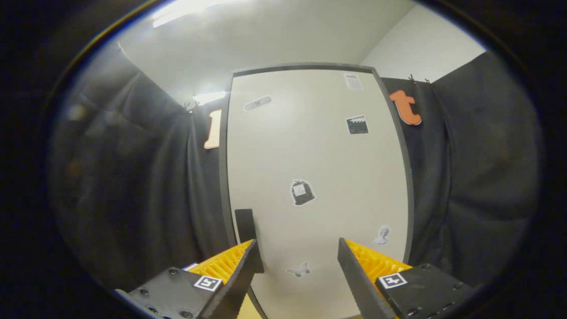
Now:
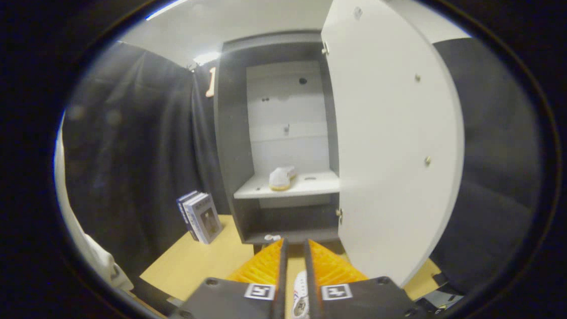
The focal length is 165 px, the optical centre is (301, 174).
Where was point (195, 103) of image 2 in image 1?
[191, 155]
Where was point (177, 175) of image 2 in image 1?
[171, 241]
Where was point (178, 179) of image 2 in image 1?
[173, 246]
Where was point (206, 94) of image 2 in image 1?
[205, 145]
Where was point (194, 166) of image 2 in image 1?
[191, 228]
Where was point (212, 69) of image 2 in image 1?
[213, 112]
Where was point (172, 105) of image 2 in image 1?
[165, 153]
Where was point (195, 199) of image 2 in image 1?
hidden
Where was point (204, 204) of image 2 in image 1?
hidden
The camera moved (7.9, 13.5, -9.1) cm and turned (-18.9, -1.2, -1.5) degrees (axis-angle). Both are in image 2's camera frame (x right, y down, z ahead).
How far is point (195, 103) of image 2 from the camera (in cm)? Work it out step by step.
Same point in image 1: (191, 155)
Lens distortion: too large to triangulate
Depth ≈ 86.0 cm
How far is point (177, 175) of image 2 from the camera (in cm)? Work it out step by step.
Same point in image 1: (171, 241)
Lens distortion: too large to triangulate
Depth ≈ 77.4 cm
